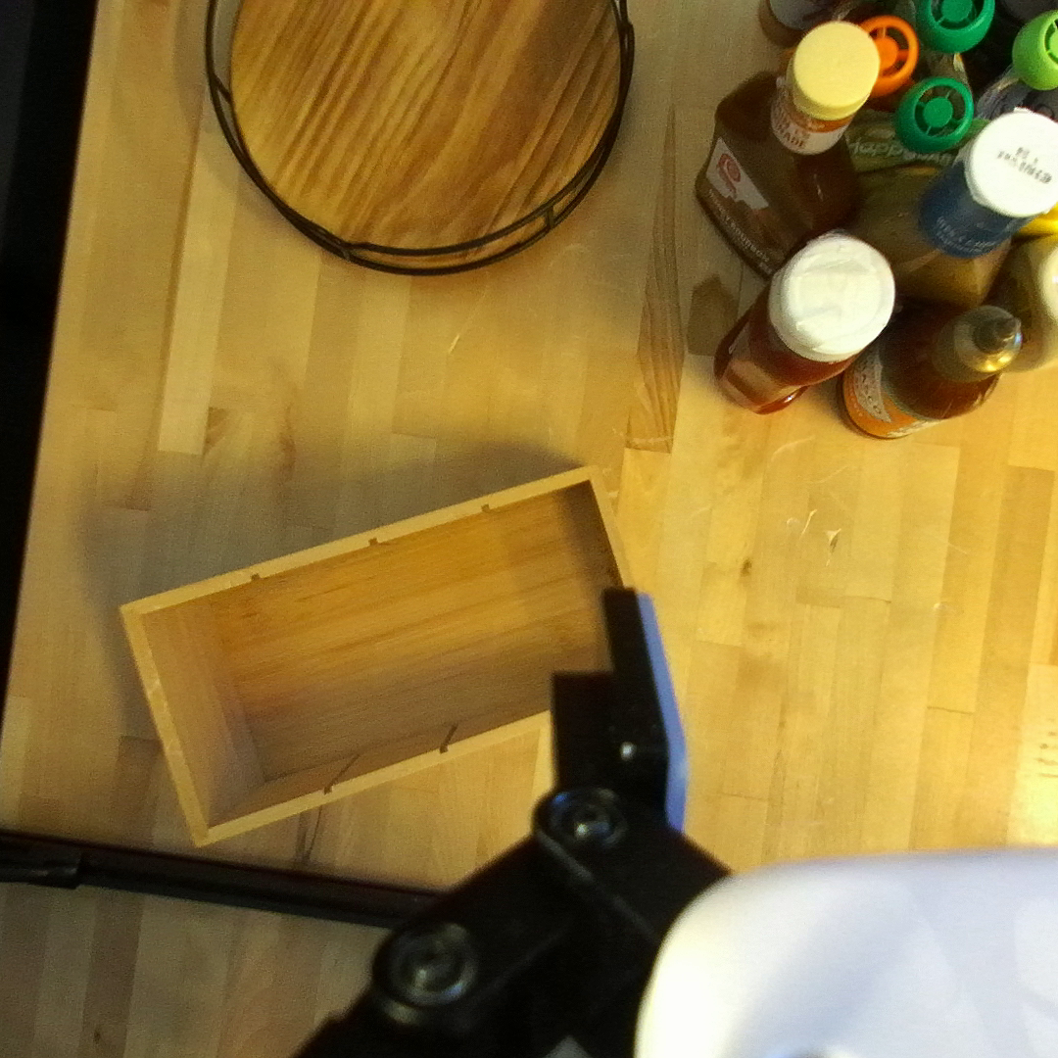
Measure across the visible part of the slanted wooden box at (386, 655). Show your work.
Real size ≈ 26.8 cm
Opposite edges: (156, 727), (623, 581)
Apparent size = sqrt((623 - 156)^2 + (727 - 581)^2) = 489 px
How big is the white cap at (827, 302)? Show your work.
Real size ≈ 5.8 cm
Opposite edges: (786, 344), (878, 253)
Apparent size = sqrt((878 - 786)^2 + (344 - 253)^2) = 129 px
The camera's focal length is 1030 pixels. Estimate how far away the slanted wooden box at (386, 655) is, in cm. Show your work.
Distance from the camera = focal length * real size / apparent size = 1030 * 26.8 / 489 = 56.4 cm
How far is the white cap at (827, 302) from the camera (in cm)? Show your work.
Distance from the camera = focal length * real size / apparent size = 1030 * 5.8 / 129 = 46.3 cm
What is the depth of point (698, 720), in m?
0.614
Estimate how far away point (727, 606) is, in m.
0.614
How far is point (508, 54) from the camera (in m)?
0.596
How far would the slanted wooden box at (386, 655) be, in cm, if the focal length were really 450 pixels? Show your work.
Distance from the camera = focal length * real size / apparent size = 450 * 26.8 / 489 = 24.7 cm
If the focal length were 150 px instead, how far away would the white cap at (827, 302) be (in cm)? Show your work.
Distance from the camera = focal length * real size / apparent size = 150 * 5.8 / 129 = 6.7 cm
